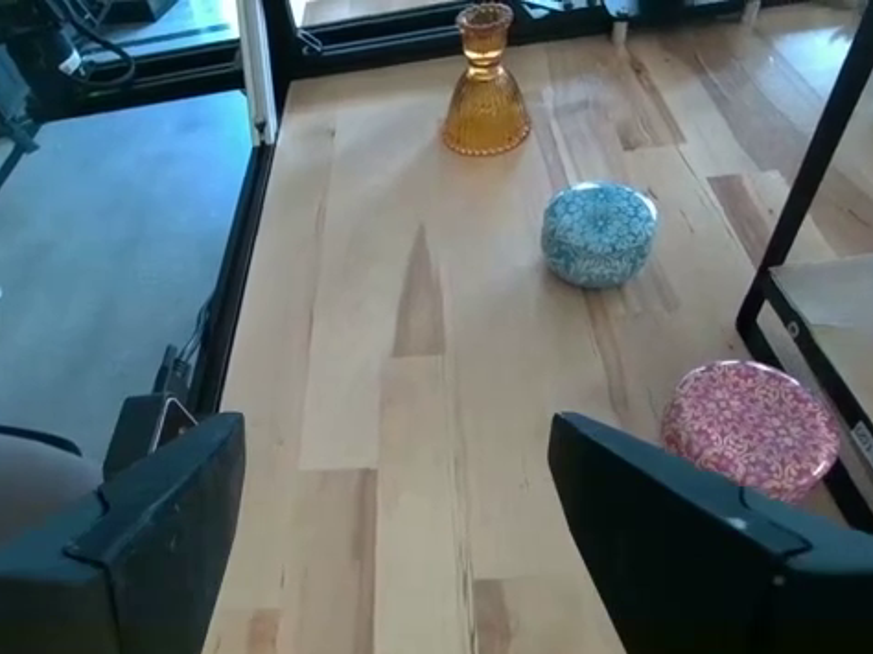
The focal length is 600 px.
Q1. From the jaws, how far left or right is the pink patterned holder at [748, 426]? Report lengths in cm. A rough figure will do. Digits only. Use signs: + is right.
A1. 16

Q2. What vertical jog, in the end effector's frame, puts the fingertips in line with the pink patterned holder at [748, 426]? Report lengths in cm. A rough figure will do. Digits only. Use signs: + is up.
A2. -7

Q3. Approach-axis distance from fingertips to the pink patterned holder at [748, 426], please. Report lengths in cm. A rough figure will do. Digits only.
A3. 12

